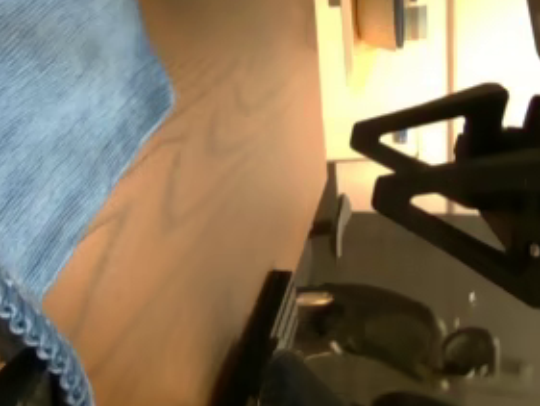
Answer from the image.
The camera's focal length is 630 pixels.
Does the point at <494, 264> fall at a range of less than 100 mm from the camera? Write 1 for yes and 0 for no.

0

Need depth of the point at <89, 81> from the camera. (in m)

0.275 m.

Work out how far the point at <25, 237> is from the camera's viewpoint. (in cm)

23.1 cm.

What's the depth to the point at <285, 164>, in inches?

26.9 in.

